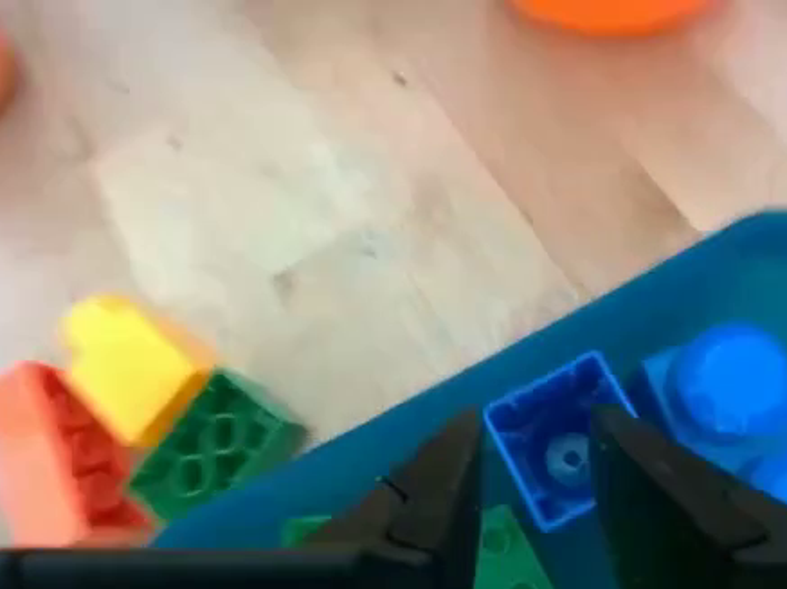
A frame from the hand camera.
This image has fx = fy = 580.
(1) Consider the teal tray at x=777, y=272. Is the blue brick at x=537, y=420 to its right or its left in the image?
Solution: Left
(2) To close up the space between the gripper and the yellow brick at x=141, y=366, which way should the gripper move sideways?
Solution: Left
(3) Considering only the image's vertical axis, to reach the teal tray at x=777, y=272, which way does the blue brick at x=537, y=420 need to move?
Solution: Up
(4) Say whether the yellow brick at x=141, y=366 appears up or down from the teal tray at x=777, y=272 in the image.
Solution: Down
